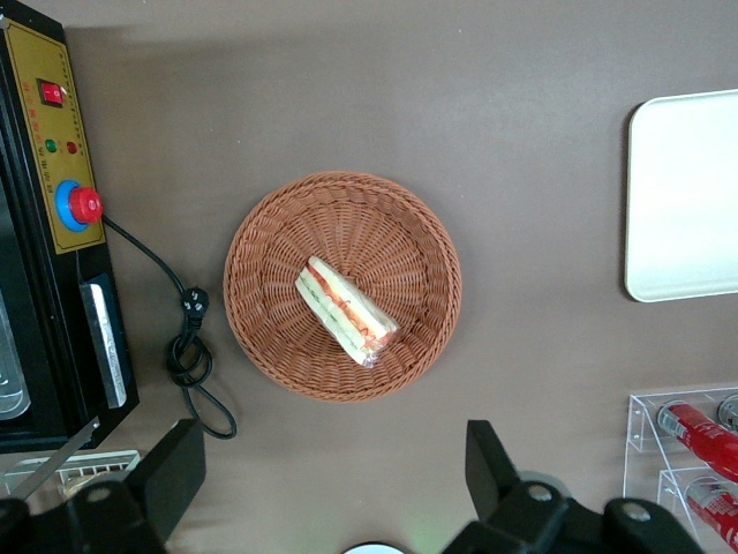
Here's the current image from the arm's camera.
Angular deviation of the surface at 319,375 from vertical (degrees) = 33
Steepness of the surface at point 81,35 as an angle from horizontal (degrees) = 0
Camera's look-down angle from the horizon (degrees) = 77
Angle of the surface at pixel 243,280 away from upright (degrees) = 30
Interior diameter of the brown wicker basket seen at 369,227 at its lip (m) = 0.27
